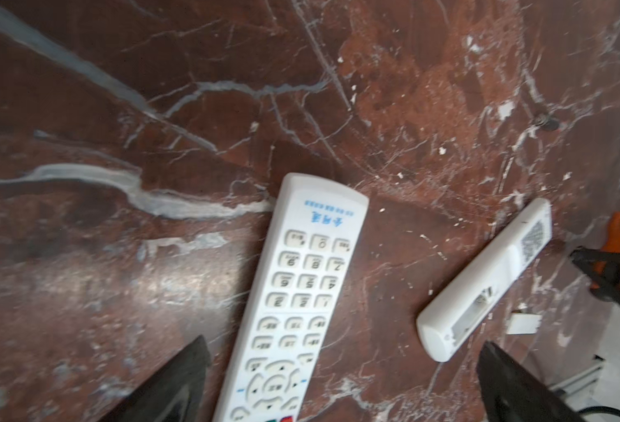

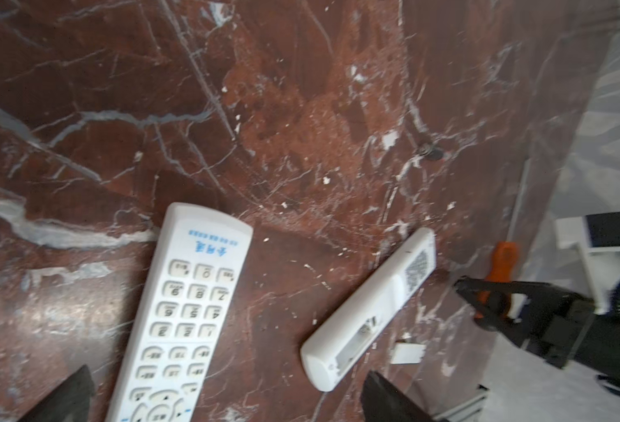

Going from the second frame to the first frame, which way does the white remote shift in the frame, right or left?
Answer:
right
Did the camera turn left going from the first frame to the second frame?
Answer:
no
